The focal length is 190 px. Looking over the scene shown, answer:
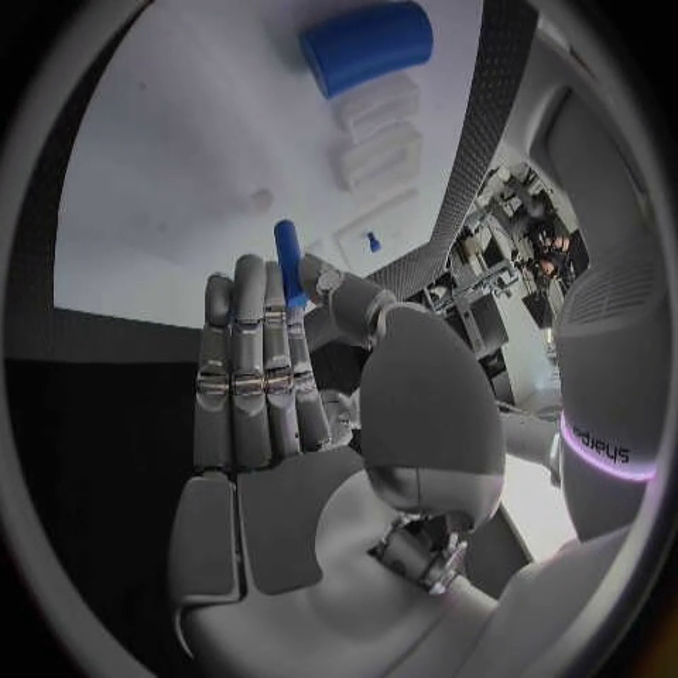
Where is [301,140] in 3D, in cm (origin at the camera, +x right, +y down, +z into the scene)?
(-2.2, -10.8, 10.1)

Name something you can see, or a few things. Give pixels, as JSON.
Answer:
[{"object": "peg", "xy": [287, 262]}]

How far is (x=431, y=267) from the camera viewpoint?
0.50 m

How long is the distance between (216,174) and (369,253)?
23.1 cm

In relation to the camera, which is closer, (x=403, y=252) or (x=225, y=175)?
(x=225, y=175)

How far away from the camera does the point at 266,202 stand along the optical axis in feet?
0.44

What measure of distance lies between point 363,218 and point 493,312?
1351 mm

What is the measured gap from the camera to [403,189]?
17.9 centimetres

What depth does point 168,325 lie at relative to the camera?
20.2 cm

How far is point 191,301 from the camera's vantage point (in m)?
0.19

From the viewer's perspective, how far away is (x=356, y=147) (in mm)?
121

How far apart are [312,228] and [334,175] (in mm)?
56

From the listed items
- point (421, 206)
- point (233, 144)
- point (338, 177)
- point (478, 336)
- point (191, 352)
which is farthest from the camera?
point (478, 336)

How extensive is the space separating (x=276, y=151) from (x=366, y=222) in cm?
12.9

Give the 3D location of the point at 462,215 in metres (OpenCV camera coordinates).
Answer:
(0.251, -0.190, 0.287)

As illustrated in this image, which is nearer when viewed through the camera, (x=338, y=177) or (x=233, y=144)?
(x=233, y=144)

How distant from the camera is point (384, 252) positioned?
296 millimetres

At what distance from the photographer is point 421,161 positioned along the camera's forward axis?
0.15 m
